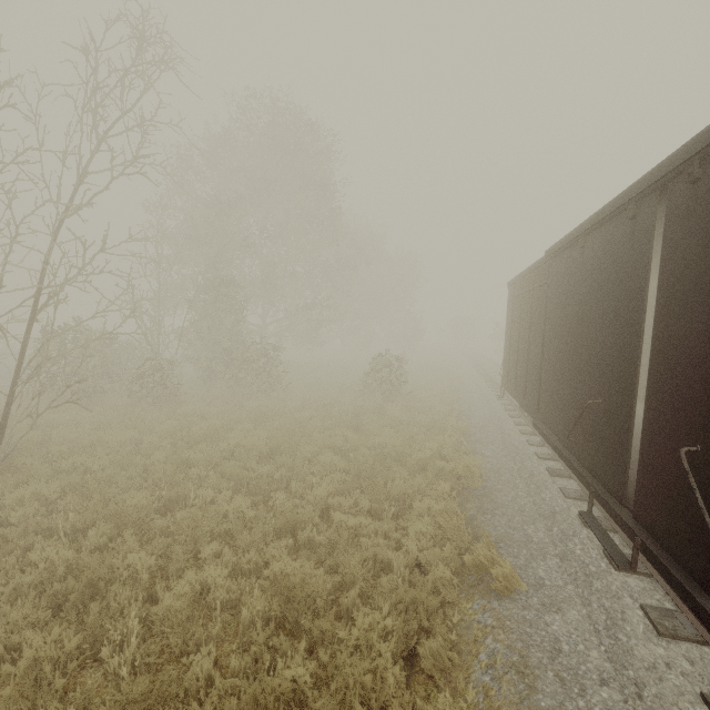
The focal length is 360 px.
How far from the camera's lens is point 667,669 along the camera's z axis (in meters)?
3.38

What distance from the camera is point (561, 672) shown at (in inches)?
136

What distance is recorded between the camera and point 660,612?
3.99 m

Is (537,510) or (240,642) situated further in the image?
(537,510)

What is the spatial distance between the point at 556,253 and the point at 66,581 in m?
9.37

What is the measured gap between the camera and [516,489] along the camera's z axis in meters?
7.38

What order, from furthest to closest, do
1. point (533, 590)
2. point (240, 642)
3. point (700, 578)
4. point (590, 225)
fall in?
point (590, 225)
point (533, 590)
point (240, 642)
point (700, 578)

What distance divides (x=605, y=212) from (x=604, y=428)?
2728 mm

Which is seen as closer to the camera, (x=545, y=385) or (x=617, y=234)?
(x=617, y=234)

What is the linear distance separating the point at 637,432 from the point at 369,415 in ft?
27.3

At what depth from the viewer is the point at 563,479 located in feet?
24.9

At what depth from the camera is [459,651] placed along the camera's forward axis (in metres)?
4.07

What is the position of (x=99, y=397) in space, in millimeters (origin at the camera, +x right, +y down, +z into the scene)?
(-9893, 1652, 13734)

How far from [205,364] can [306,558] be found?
13.1m

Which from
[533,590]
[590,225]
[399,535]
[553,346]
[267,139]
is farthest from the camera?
[267,139]

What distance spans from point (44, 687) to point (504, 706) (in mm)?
4342

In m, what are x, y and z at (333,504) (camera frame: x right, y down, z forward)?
(-0.42, 2.87, 6.83)

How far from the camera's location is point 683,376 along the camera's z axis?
304 centimetres

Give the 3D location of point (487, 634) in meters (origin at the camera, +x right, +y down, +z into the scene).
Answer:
(1.53, 3.22, 4.10)

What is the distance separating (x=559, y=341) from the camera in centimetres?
652

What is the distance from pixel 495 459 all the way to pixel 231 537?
639 cm

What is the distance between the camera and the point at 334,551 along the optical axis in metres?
5.59

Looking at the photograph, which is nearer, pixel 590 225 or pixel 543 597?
pixel 543 597
